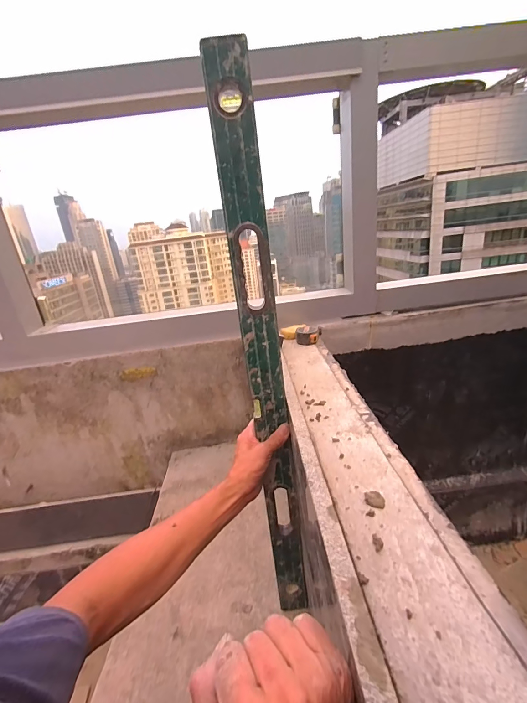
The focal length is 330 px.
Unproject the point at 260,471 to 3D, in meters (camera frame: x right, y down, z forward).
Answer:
(-0.004, 0.192, 0.525)

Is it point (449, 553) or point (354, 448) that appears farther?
point (354, 448)

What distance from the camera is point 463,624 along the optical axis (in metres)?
0.290

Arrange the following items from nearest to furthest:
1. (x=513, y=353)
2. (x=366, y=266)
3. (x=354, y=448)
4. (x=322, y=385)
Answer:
(x=354, y=448) < (x=322, y=385) < (x=366, y=266) < (x=513, y=353)

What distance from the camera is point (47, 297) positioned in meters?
1.304

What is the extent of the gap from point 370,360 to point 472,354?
0.417 m

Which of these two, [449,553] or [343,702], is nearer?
[343,702]

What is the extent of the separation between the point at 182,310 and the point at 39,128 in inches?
34.08

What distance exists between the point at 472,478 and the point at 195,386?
134.8 centimetres

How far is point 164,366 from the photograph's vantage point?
1.219 meters

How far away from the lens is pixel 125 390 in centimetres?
125.1

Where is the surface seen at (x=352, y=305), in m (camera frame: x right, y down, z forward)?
(0.330, -0.172, 1.218)

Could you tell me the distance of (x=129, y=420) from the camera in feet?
4.274

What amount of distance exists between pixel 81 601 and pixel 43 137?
1.567 m

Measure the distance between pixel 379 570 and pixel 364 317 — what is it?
0.996 m

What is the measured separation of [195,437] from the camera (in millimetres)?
1352

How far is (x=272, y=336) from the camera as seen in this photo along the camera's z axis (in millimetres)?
512

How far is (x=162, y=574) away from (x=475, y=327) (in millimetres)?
1330

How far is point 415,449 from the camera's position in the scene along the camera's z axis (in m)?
1.455

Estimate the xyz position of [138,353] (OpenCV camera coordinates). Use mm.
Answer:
(-459, 8, 1205)

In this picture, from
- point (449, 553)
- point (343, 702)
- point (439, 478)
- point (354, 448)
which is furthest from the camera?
point (439, 478)

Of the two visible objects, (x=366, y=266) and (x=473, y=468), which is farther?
(x=473, y=468)

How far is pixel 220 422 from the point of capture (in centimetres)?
133.1
